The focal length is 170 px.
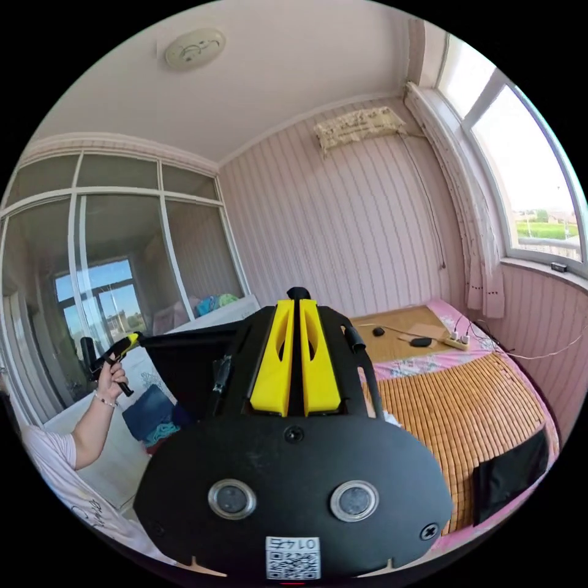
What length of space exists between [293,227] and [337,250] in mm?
559

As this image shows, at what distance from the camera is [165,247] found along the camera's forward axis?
1.46 meters

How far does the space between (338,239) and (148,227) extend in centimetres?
200.5

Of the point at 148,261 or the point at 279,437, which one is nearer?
the point at 279,437

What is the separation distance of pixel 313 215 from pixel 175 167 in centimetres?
187.4

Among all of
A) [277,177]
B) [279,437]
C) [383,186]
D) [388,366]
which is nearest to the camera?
[279,437]

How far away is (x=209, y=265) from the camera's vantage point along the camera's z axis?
2030 mm

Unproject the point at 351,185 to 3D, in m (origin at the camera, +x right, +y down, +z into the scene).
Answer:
(0.578, -1.155, 1.440)

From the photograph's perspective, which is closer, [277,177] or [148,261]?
[148,261]

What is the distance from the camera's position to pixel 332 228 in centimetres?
164.0

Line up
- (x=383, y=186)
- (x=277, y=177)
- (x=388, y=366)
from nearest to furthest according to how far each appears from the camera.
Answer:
(x=388, y=366) < (x=383, y=186) < (x=277, y=177)

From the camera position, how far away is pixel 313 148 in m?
1.46

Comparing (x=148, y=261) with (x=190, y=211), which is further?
(x=190, y=211)

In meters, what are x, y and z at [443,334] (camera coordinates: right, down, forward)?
(1.010, 0.233, 0.878)

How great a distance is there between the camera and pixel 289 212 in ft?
5.83

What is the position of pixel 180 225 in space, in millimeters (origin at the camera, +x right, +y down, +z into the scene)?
(-1369, -891, 1672)

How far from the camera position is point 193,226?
1.83 m

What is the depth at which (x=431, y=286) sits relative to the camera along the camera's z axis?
4.505 ft

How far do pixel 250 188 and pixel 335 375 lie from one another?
2408 millimetres

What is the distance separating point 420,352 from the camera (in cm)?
85.1

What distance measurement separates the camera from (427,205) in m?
1.19

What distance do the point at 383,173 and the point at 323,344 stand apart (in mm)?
1948

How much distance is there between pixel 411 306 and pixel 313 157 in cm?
188.8
